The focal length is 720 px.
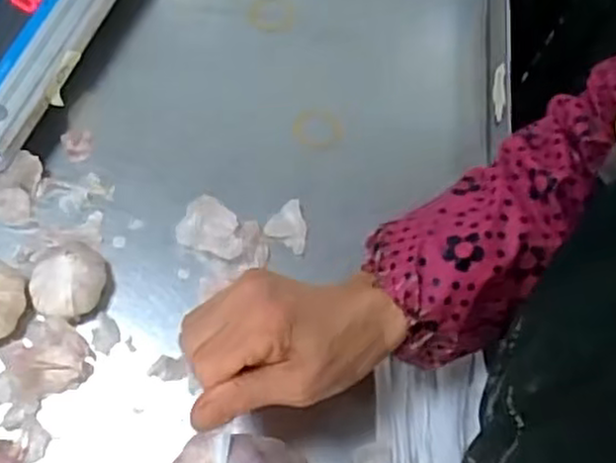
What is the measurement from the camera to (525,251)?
0.436m

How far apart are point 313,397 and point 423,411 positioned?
14.4cm

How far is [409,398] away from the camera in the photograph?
528 millimetres

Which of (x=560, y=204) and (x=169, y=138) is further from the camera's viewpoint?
(x=169, y=138)

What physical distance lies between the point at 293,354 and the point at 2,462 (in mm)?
224

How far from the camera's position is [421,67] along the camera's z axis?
2.270ft

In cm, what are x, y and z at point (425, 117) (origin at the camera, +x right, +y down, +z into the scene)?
(10.6, -10.5, 67.4)

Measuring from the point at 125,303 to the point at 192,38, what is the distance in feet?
0.878

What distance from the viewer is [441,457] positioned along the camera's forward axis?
1.683 feet

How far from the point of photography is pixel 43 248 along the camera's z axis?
0.543 m

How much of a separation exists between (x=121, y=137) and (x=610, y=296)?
1.431ft

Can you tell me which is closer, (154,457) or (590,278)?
(590,278)

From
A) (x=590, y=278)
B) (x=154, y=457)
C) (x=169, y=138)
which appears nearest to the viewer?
(x=590, y=278)

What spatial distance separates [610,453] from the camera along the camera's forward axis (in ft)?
0.782

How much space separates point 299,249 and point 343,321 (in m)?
0.160

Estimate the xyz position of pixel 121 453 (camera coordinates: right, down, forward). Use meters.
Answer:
(-0.130, 0.153, 0.504)

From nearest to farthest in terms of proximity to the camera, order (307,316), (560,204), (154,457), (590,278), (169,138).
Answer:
(590,278)
(307,316)
(560,204)
(154,457)
(169,138)

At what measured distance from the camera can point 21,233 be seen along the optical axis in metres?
0.548

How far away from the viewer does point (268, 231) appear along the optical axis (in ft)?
1.870

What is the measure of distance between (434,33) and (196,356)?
0.443 m

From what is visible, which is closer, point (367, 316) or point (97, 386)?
point (367, 316)

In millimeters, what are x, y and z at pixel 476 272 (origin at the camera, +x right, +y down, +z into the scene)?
(92, 22, 423)

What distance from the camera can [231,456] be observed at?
1.324 ft
